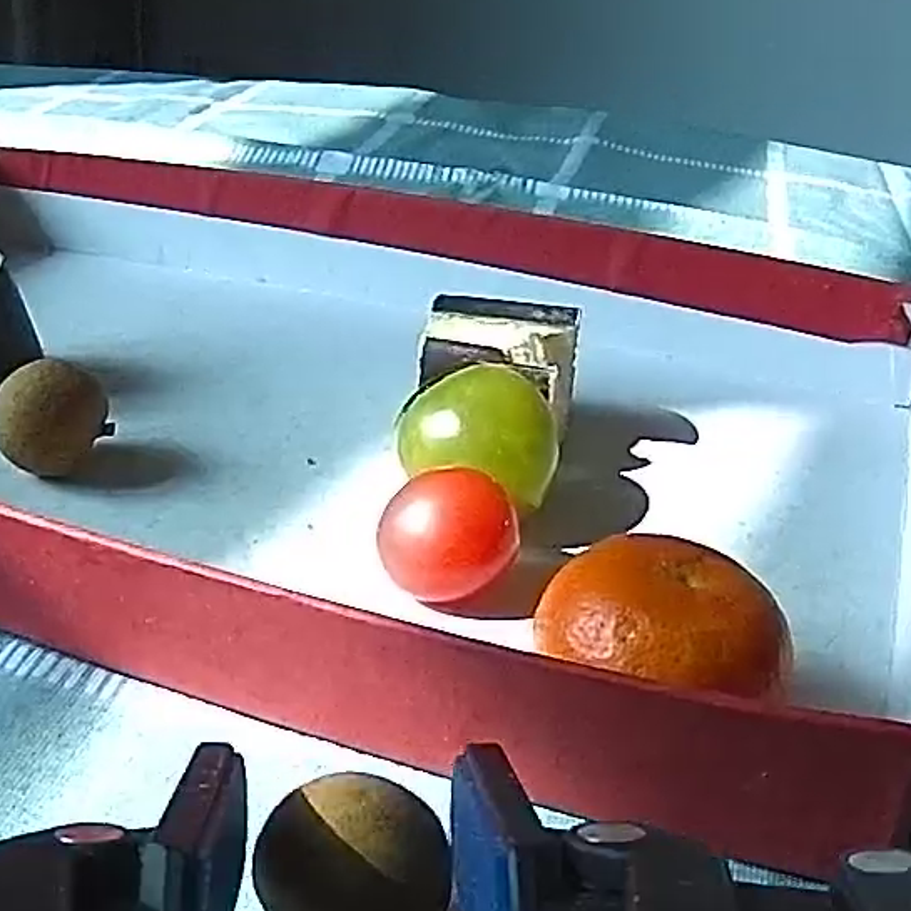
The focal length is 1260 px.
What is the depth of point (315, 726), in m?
0.209
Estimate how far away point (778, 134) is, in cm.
105.7
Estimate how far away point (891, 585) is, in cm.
25.3
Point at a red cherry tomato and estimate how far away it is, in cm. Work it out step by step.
Location: (447, 534)
Edge pixels: (386, 567), (508, 498)
Size in pixels = √((508 − 386)² + (567 − 498)²) = 140 px
Physical size ≈ 2.7 cm
Depth = focal length × physical size / size in pixels = 1260 × 2.7 / 140 = 24.3 cm
